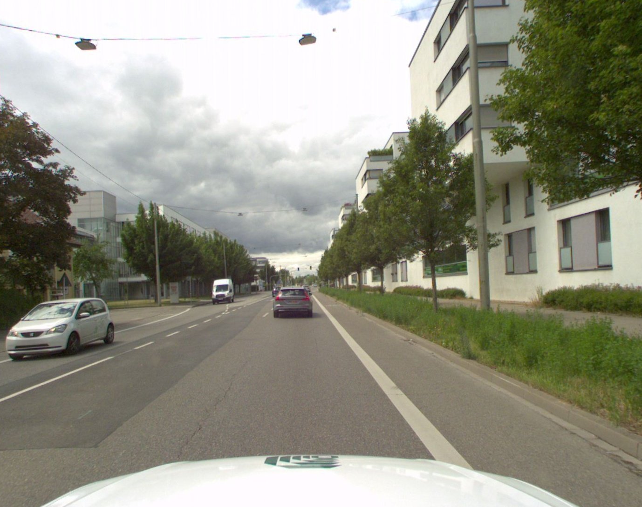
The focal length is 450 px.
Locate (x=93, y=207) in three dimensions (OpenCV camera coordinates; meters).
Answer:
(-38.33, -7.47, 74.22)

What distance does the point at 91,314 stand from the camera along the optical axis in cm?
1246

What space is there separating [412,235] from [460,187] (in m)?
2.33

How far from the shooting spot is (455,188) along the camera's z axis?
56.2 ft

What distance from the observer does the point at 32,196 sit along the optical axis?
62.8ft

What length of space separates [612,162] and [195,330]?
1356 cm

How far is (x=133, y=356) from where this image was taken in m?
10.1

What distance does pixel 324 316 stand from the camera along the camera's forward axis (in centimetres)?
2131

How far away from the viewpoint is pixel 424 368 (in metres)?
7.94

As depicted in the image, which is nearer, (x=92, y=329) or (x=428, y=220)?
(x=92, y=329)

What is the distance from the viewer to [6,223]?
19897mm

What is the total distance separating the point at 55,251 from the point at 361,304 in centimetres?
1641

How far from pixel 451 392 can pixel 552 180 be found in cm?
329

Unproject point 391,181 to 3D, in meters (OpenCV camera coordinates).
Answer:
(2.56, -2.61, 17.32)

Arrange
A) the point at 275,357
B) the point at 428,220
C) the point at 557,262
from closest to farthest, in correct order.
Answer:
the point at 275,357 < the point at 428,220 < the point at 557,262

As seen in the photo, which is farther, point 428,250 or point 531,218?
point 531,218

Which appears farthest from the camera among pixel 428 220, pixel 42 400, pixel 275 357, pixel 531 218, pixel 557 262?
pixel 531 218

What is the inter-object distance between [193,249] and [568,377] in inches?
2062

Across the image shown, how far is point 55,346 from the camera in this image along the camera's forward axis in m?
11.3

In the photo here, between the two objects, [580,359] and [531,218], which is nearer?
[580,359]

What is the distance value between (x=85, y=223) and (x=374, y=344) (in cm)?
7746

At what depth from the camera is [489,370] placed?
7.14 m

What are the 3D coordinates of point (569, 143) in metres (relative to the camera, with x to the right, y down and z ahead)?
(3.07, -1.33, 5.93)
